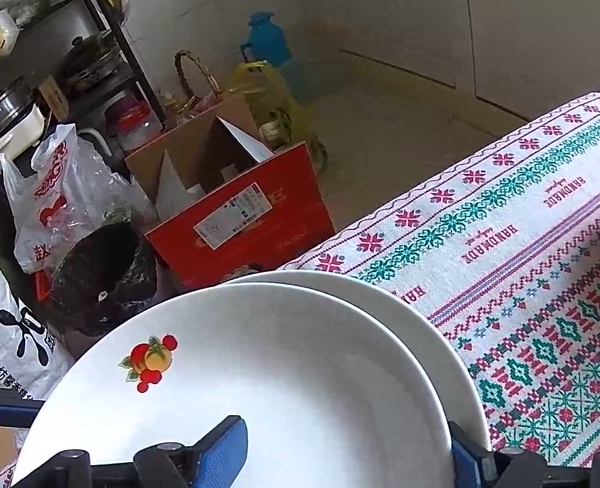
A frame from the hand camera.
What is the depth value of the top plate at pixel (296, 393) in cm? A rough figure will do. 16 centimeters
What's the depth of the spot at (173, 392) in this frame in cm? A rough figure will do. 18 centimeters
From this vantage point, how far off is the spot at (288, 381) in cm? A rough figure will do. 16 centimeters
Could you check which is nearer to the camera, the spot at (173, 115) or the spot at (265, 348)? the spot at (265, 348)
